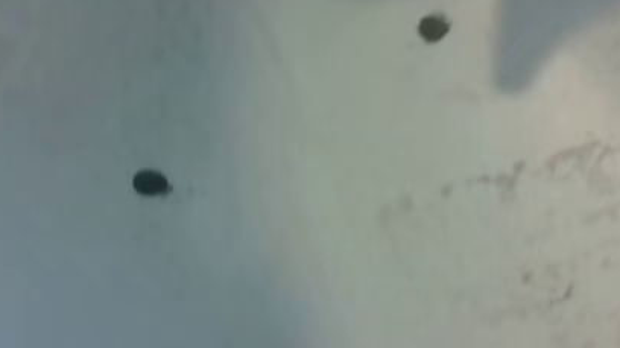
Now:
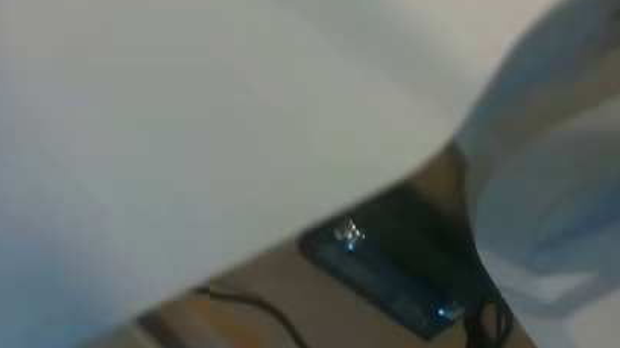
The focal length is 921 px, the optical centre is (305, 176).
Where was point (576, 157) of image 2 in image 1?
out of view
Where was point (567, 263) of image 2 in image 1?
out of view
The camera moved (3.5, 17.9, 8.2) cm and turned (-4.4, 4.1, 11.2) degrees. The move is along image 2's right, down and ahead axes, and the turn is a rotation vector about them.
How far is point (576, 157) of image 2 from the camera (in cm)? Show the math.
Same point in image 1: out of view, so can't triangulate
Depth by eye: about 49.0 cm
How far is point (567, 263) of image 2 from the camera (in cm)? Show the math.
Same point in image 1: out of view, so can't triangulate
Depth by eye: about 51.0 cm
